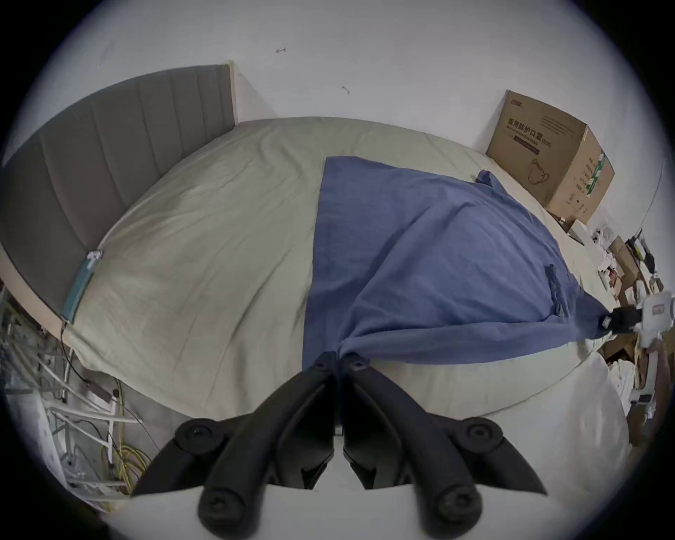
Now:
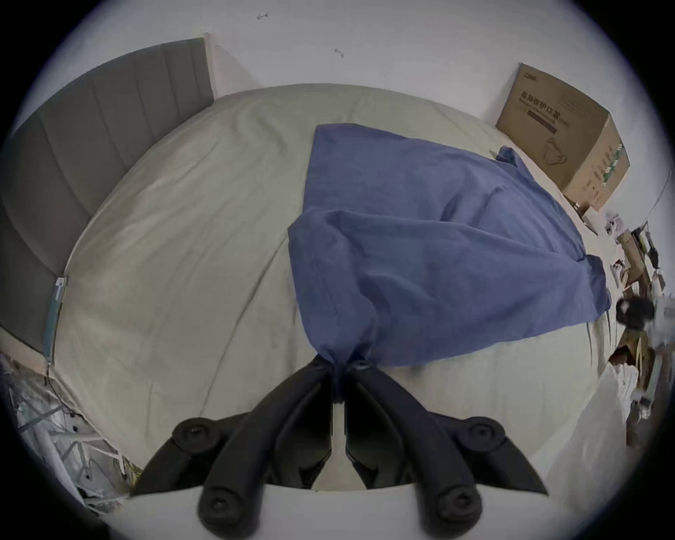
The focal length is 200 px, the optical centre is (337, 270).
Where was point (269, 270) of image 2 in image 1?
[294, 248]
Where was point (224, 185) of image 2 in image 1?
[258, 196]
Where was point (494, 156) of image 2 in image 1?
[473, 179]
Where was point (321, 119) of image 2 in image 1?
[329, 151]
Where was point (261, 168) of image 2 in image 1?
[286, 187]
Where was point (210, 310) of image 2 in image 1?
[252, 269]
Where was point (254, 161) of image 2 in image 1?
[279, 181]
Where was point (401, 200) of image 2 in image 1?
[384, 211]
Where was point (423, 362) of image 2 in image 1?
[395, 307]
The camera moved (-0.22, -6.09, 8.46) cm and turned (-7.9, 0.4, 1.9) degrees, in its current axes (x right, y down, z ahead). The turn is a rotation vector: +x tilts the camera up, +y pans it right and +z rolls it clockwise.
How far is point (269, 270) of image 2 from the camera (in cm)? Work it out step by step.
Match in image 1: (294, 248)
Lens distortion: small
With the camera's turn undone = (294, 248) rotated by (7.9, -0.4, -1.9) degrees = (290, 221)
Disparity in y = 221 − 270 = -49 px
Pixels from centre = 221 − 270 = -49 px
Depth = (focal length × move down − pixels from centre × move ahead) / disparity = (200 × (-6.09) − (-49) × 8.46) / (-49) = (-1218 − (-414.54)) / (-49) = -803.46 / (-49) = 16.4 cm
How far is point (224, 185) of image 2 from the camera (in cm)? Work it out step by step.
Match in image 1: (258, 196)
Lens distortion: too large to triangulate
Depth by eye ≈ 21.4 cm
